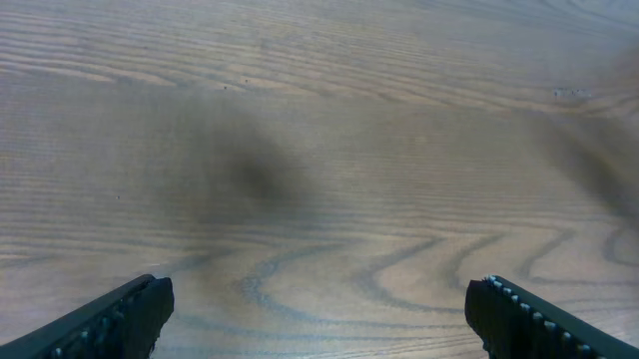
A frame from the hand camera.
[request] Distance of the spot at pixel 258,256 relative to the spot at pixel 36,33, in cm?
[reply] About 32.7 centimeters.
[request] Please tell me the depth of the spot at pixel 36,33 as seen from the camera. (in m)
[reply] Approximately 0.333 meters.
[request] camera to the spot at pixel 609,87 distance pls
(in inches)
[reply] Its depth is about 21.7 inches.
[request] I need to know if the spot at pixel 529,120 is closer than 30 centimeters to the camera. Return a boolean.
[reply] False
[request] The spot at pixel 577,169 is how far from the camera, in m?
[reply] I'd say 0.452 meters.
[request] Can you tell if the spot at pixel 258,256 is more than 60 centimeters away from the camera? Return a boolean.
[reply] False
